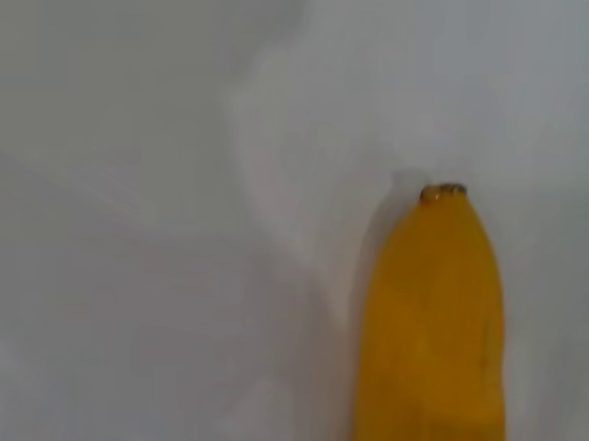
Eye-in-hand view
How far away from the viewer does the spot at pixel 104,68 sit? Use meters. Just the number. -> 0.185
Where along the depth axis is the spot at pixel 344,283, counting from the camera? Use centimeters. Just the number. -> 21.3
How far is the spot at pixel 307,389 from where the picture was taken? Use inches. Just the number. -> 8.2
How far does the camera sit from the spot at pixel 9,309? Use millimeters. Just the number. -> 178
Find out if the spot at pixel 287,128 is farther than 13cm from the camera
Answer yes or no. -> Yes
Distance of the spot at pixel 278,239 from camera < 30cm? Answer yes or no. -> Yes
